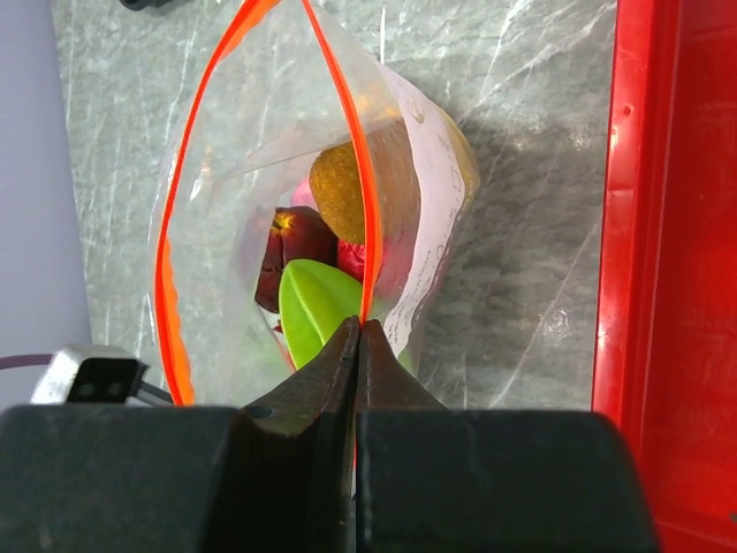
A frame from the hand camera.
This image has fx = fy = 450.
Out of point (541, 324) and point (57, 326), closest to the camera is point (541, 324).
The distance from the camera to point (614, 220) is eight inches.
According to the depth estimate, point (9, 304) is twenty-four inches from the camera.
